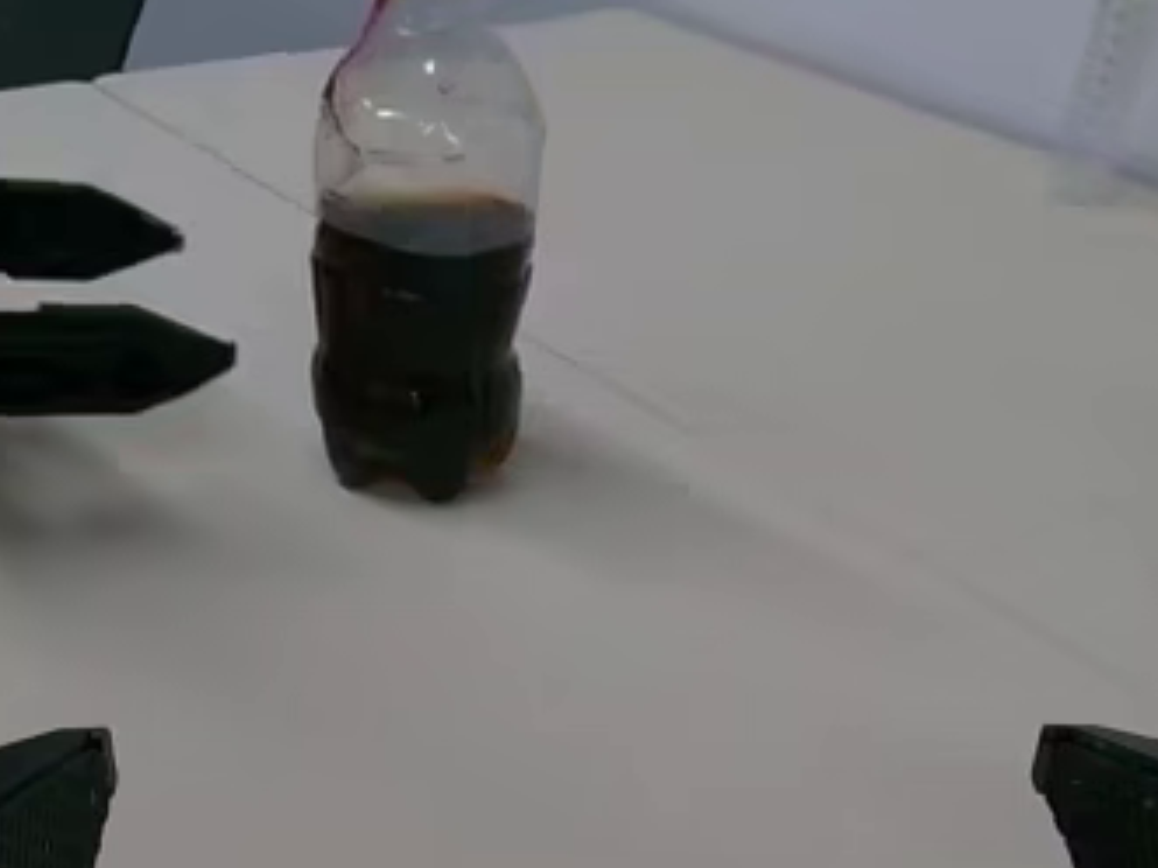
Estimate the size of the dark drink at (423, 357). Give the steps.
Actual size ≈ 8.0 cm
Edges: (423, 197), (423, 495)
Size in the image = 495 − 197 = 298 px
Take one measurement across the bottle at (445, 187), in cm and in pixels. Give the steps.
Actual size ≈ 5.7 cm
Edges: (317, 176), (536, 195)
Size in the image = √((536 − 317)² + (195 − 176)²) = 220 px
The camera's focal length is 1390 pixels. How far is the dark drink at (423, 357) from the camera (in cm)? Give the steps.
Distance from the camera = focal length × actual size / size in the image = 1390 × 8.0 / 298 = 37.3 cm
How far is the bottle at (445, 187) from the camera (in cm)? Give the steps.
Distance from the camera = focal length × actual size / size in the image = 1390 × 5.7 / 220 = 36.0 cm
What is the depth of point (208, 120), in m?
0.666
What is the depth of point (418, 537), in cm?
37.6
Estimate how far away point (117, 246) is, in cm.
38.8
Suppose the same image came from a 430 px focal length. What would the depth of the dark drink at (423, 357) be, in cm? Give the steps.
Distance from the camera = focal length × actual size / size in the image = 430 × 8.0 / 298 = 11.5 cm
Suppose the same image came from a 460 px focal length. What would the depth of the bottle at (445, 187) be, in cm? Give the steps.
Distance from the camera = focal length × actual size / size in the image = 460 × 5.7 / 220 = 11.9 cm
